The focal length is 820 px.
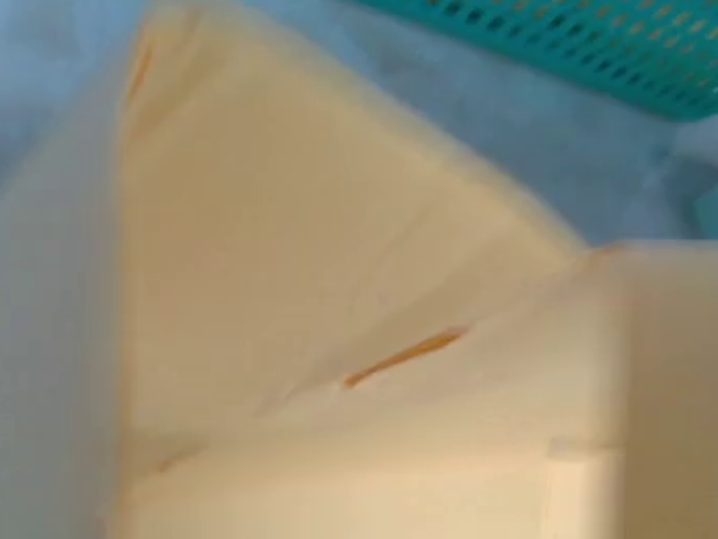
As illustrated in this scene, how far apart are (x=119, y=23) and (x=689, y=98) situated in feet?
0.901

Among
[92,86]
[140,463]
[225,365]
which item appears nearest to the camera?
[140,463]

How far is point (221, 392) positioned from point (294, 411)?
0.020m

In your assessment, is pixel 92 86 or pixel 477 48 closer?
pixel 92 86

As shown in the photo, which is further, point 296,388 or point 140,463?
point 296,388

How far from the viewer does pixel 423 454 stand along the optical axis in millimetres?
230

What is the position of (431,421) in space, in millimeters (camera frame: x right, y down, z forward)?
(21, 44, 233)

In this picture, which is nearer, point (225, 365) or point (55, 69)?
point (225, 365)

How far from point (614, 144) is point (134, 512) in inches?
11.33

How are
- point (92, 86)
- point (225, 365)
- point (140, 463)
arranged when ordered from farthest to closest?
1. point (92, 86)
2. point (225, 365)
3. point (140, 463)

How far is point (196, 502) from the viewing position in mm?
193

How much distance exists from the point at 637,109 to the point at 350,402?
0.865 feet

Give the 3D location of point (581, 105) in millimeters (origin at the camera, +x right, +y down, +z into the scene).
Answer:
(103, -76, 387)

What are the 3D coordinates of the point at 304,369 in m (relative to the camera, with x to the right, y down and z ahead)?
(-0.015, 0.027, 0.221)

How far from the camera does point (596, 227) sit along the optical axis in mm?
345

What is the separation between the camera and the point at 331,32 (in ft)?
1.037

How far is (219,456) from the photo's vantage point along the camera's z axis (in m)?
0.200

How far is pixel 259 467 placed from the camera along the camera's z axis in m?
0.204

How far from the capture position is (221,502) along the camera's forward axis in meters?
0.196

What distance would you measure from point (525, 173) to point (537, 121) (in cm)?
3.6

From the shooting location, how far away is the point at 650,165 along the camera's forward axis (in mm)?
394

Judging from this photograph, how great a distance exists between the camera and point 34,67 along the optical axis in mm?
237

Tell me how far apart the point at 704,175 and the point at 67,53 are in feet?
1.023
